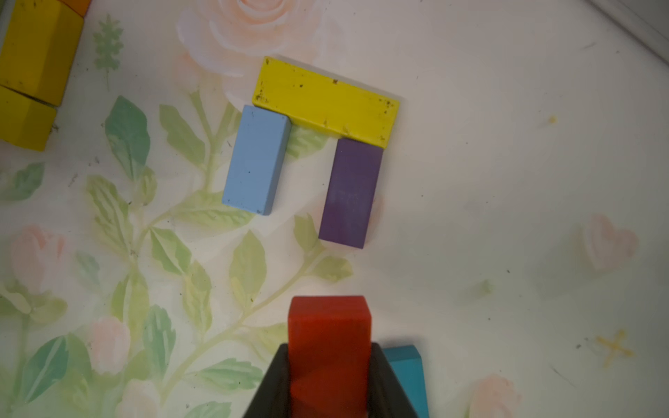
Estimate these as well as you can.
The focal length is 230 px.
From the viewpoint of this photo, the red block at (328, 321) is 3.5 inches away.
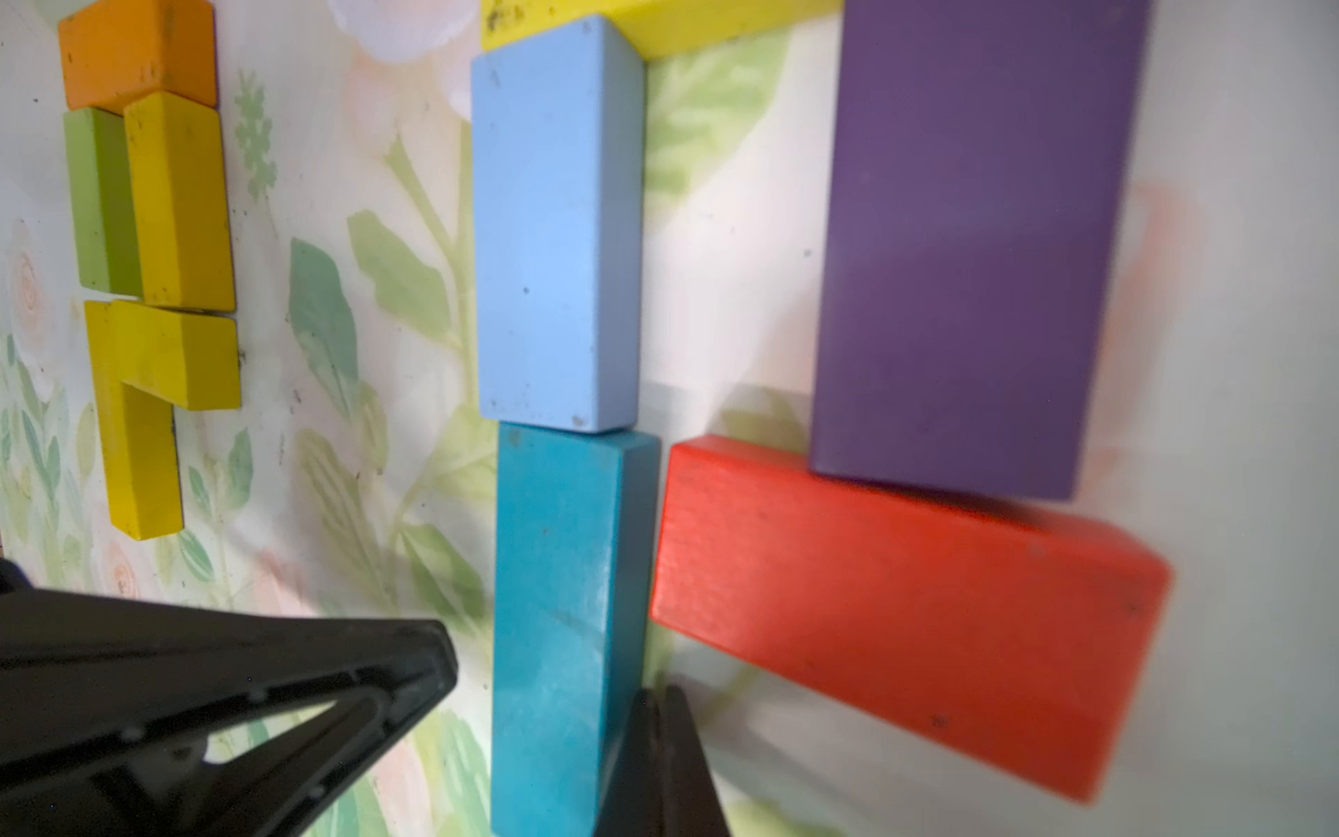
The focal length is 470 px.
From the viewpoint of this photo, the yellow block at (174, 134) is 5.6 inches away.
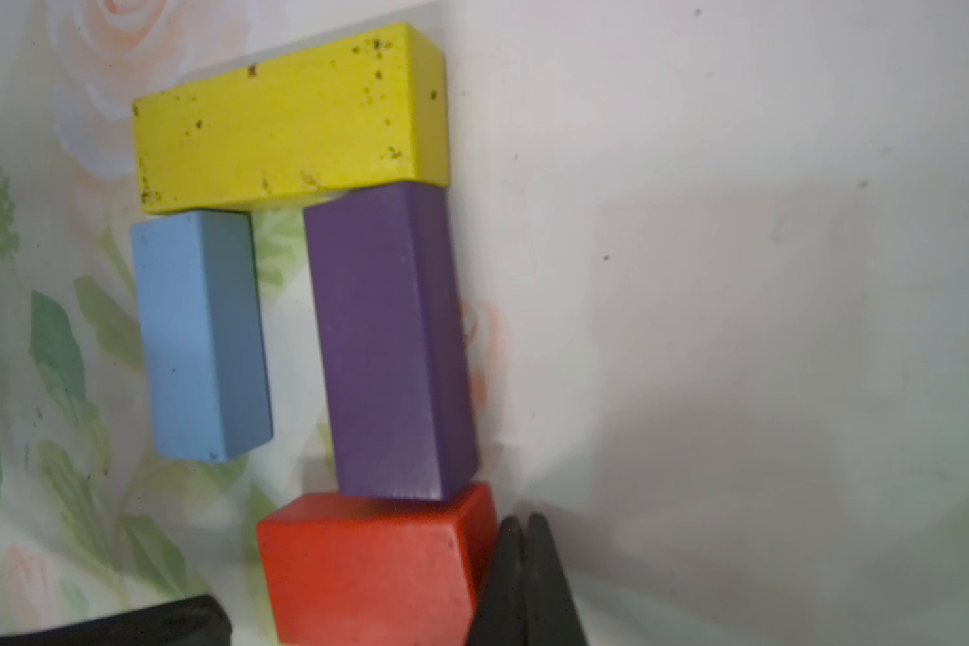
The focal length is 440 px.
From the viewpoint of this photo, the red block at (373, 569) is 3.7 inches away.
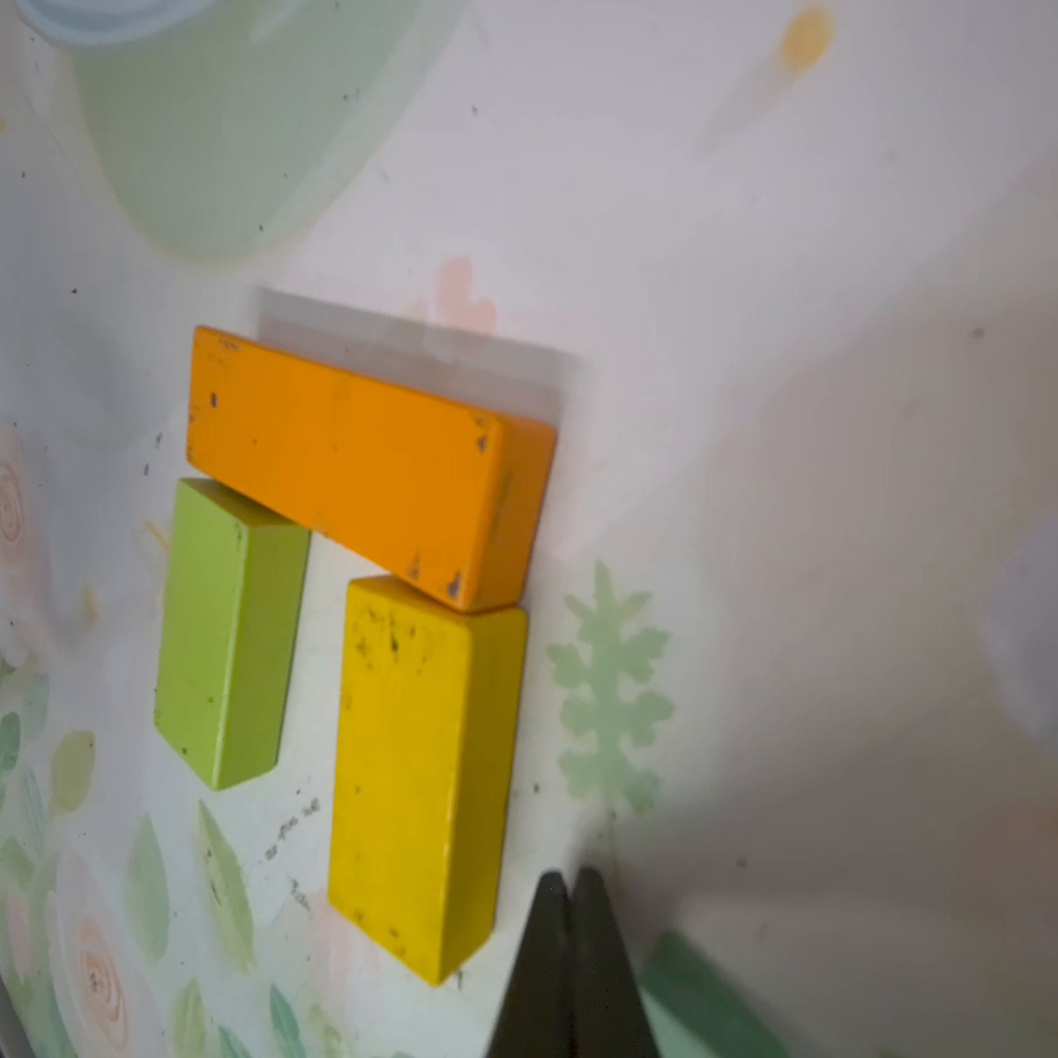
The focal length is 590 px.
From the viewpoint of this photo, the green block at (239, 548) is 4.7 inches away.
